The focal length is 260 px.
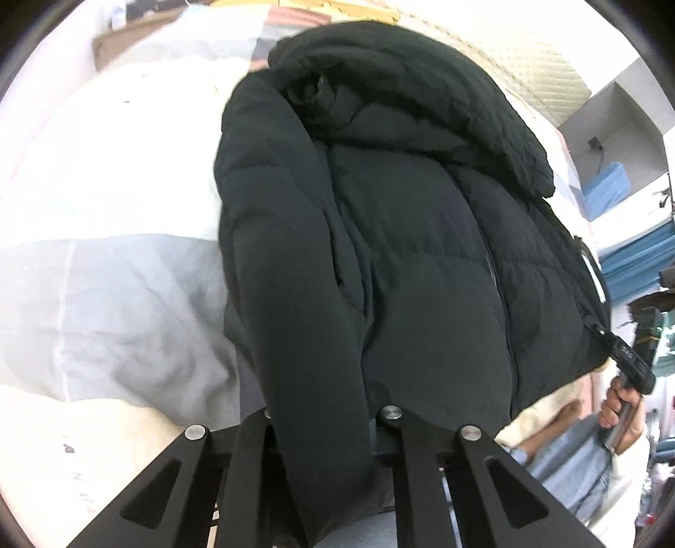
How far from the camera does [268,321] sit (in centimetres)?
8.2

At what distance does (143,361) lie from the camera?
0.512 feet

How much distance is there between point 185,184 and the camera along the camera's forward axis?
0.209m

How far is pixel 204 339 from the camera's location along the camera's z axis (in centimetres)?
17.3

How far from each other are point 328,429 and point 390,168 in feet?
0.739

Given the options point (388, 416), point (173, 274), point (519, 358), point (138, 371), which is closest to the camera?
point (388, 416)

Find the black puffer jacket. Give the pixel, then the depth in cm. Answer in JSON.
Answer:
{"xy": [400, 235], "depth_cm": 19.4}

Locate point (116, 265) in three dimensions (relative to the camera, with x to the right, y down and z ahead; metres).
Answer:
(-0.188, -0.024, 0.166)

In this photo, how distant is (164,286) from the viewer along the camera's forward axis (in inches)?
6.97

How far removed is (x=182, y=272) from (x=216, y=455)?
16.3 centimetres

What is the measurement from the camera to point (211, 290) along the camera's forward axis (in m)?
0.186

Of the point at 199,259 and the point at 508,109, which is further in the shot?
the point at 508,109

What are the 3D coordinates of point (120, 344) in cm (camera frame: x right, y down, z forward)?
(-17.0, 4.1, 15.2)

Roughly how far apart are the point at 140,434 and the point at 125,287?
11.9 centimetres

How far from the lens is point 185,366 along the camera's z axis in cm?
16.5

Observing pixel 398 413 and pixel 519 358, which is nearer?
pixel 398 413

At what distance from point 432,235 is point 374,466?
0.599ft

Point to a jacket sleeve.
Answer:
(295,337)

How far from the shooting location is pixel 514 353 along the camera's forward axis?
20.8 cm
